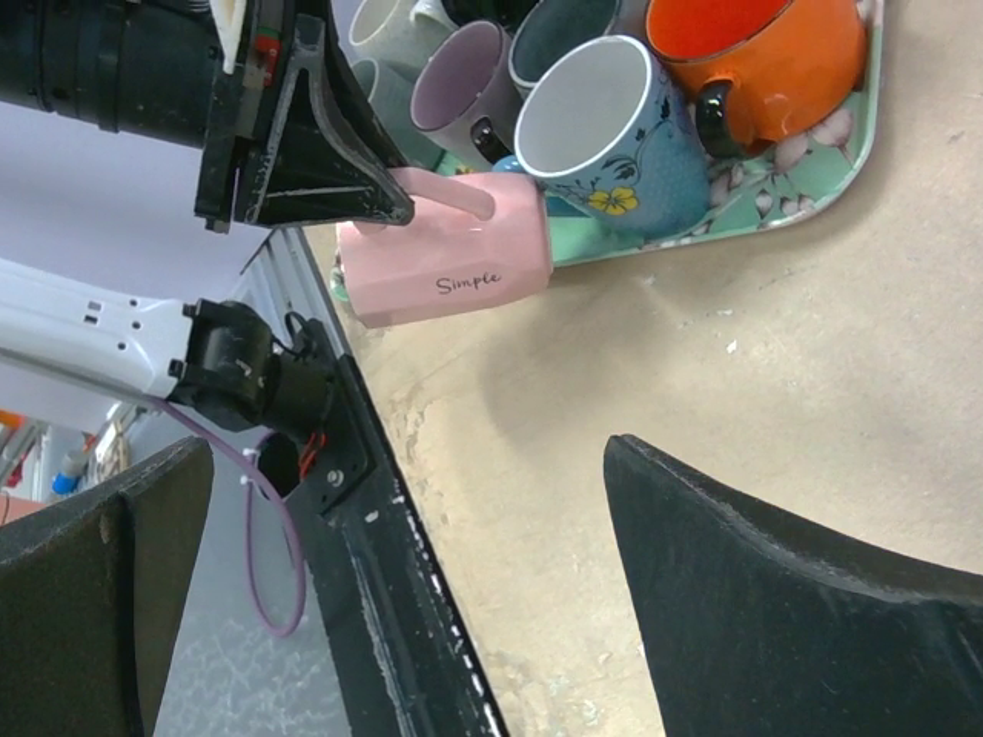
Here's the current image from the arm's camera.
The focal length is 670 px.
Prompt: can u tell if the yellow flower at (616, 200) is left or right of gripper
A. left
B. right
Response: B

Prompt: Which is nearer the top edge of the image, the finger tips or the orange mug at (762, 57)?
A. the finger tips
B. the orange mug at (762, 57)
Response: B

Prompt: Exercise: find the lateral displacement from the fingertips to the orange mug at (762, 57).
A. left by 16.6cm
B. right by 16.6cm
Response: B

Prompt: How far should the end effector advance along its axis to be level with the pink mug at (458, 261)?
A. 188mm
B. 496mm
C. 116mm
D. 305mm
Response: A

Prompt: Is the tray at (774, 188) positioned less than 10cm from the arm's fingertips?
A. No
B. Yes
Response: A

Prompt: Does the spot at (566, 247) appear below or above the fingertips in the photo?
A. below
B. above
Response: B

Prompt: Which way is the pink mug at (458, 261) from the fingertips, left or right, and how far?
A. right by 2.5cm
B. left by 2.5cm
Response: A

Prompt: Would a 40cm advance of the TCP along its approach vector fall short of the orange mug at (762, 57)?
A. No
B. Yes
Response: A

